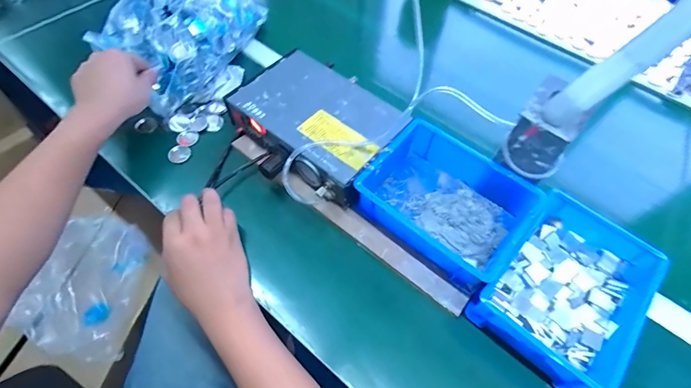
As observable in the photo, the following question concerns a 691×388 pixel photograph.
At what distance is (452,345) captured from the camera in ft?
1.413

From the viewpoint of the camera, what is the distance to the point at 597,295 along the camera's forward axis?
44.1 cm

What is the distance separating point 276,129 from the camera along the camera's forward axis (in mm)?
503

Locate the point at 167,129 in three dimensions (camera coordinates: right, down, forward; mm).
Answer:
(-279, -100, 572)

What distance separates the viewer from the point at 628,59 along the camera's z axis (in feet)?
0.884

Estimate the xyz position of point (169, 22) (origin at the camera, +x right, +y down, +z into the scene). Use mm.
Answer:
(-273, -267, 568)

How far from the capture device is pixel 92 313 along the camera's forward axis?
717mm

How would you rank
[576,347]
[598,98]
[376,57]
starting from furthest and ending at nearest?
1. [376,57]
2. [576,347]
3. [598,98]

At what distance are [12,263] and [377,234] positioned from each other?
0.421 m

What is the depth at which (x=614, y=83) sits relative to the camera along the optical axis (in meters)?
0.280

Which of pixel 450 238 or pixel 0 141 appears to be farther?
pixel 0 141

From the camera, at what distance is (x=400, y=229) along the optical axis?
1.538ft

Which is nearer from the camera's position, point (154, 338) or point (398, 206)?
point (398, 206)

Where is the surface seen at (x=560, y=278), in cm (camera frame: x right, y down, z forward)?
(27.2, 10.6, 46.2)

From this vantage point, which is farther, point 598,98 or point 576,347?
point 576,347

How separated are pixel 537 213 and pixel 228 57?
540 mm

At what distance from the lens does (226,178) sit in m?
0.521

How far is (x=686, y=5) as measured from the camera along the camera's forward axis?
9.53 inches

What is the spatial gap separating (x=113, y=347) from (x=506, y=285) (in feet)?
2.293

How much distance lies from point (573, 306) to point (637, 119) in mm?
616

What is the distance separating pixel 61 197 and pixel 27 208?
0.109 feet

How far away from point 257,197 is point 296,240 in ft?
0.288

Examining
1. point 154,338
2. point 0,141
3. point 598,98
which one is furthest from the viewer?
point 0,141
